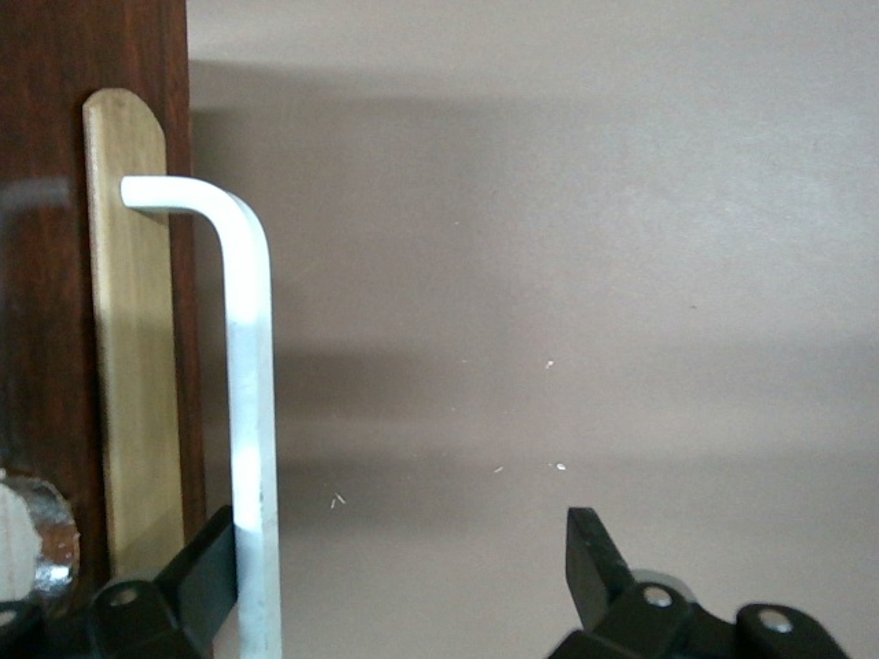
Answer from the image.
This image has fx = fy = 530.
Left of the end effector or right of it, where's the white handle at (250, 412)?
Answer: Left
